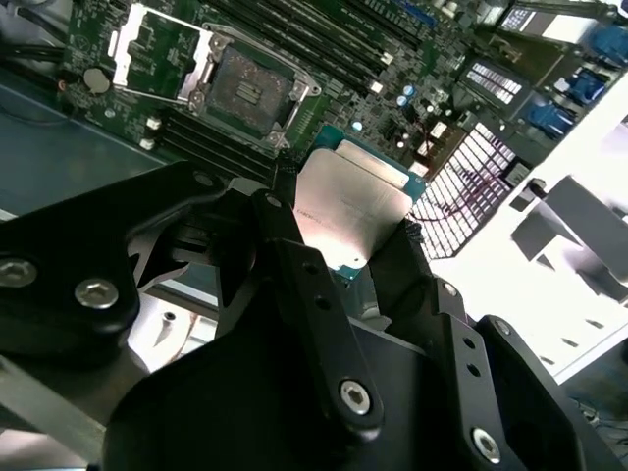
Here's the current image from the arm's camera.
[request] What's the distance to the spot at pixel column 124, row 336 from the camera position? No need to be exact.
[reply] 6 centimeters
[request] For my depth test, please say which of the spot at pixel column 525, row 145 and the cpu at column 348, row 211 is the farther object.
[reply] the spot at pixel column 525, row 145
[request] Am I right that the spot at pixel column 481, row 116 is closer to the camera than the spot at pixel column 491, row 437, or not?
[reply] no
